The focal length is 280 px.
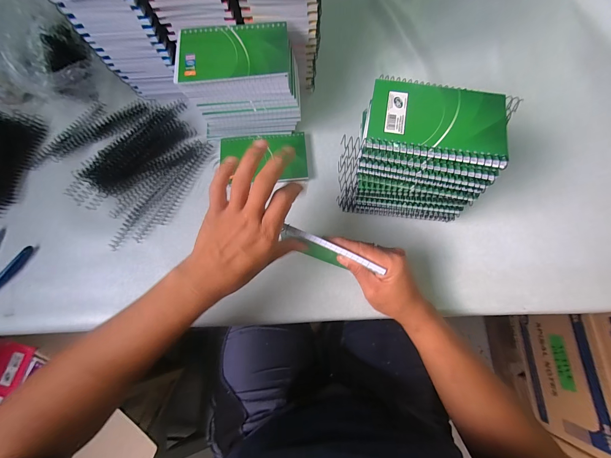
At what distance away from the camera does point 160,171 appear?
419 millimetres

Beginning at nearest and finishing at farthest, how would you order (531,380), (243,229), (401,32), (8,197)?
(243,229) < (8,197) < (401,32) < (531,380)

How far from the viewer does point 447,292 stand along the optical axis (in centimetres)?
36.1

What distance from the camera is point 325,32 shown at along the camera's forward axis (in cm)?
49.9

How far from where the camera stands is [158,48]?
36.5cm

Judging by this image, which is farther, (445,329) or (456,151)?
(445,329)

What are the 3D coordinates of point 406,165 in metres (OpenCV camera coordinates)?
(0.102, -0.064, 0.278)

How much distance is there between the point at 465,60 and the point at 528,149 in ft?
0.619

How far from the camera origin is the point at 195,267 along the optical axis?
0.254 m

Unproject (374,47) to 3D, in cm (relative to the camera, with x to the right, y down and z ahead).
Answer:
(12.4, -32.5, 49.5)

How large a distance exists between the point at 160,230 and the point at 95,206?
94 mm

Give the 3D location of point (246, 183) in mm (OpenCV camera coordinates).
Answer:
(-53, -41, 246)

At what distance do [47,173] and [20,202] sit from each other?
57 millimetres

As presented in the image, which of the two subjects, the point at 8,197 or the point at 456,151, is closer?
the point at 456,151

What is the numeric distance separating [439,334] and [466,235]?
154 mm

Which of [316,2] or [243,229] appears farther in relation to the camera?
[316,2]

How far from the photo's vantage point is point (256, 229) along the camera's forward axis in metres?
0.256

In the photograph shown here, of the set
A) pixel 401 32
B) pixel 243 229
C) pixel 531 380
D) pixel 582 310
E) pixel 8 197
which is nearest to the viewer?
pixel 243 229

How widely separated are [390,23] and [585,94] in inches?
13.55

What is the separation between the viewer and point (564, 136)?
425 millimetres

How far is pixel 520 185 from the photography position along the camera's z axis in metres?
0.402

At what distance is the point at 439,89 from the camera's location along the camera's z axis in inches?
11.20

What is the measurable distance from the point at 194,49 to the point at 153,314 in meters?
0.300
